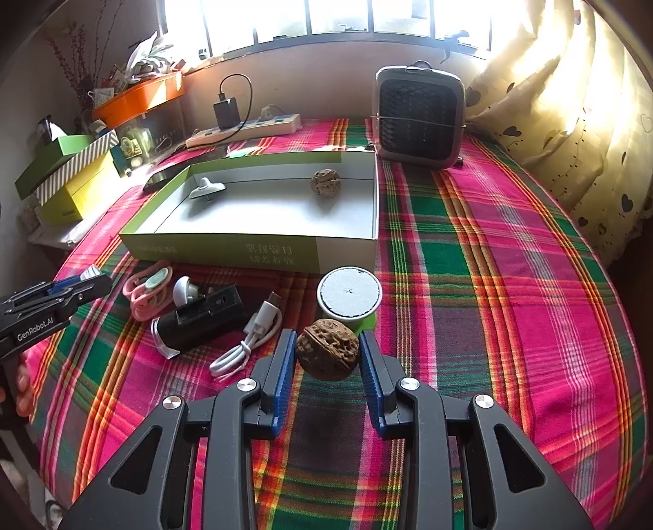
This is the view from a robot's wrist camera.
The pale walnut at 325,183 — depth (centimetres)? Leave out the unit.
22.5
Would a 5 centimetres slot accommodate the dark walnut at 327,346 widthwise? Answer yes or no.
Yes
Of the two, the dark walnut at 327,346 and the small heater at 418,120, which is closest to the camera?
dark walnut
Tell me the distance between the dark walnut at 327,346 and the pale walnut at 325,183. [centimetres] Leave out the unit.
16.8
